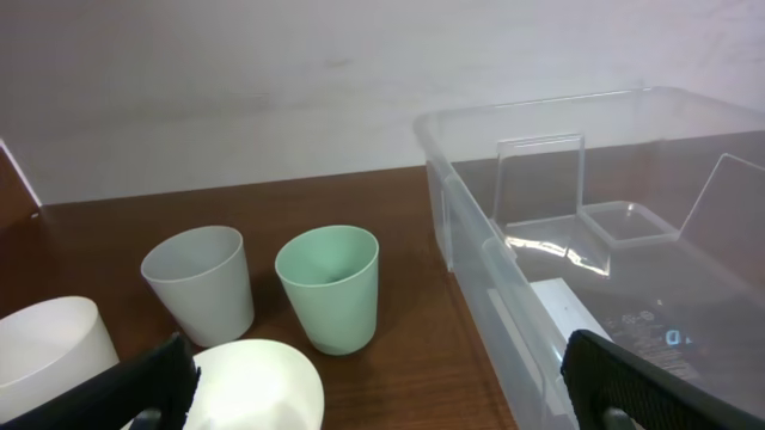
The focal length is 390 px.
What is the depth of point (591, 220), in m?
0.435
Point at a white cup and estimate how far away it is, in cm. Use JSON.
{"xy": [173, 264], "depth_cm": 33.3}
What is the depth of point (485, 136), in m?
0.410
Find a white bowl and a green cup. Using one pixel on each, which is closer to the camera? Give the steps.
White bowl: pixel (258, 389), depth: about 27.1 cm
Green cup: pixel (328, 258), depth: about 33.5 cm
Depths: 27.1 < 33.5
Closer to the camera: white bowl
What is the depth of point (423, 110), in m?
0.586
